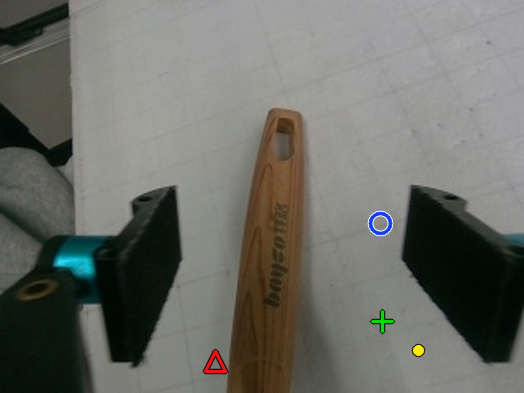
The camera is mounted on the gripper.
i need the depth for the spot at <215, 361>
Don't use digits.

one hundred forty-three millimetres

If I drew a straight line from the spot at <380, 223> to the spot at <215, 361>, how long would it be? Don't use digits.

eighty-seven millimetres

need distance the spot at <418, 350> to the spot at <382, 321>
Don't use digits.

fifteen millimetres

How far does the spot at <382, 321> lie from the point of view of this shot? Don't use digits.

one hundred thirty-four millimetres

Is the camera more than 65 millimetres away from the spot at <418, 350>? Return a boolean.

true

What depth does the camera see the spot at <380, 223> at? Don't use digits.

one hundred forty-six millimetres

